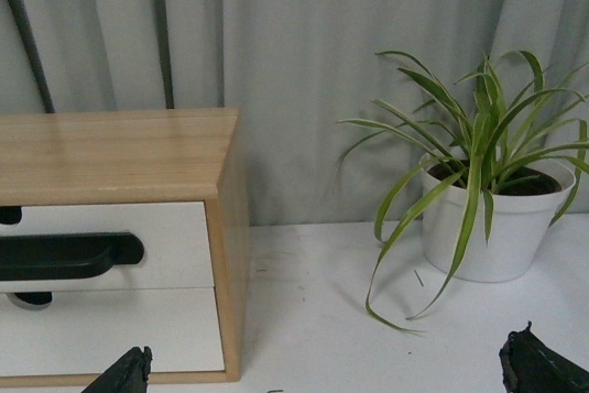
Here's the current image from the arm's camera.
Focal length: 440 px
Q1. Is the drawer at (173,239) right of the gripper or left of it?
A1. left

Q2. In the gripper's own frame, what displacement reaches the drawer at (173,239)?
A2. Left 8.6 centimetres, down 9.4 centimetres and forward 22.6 centimetres

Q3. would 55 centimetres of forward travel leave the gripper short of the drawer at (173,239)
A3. No

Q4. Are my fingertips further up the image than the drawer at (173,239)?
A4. No

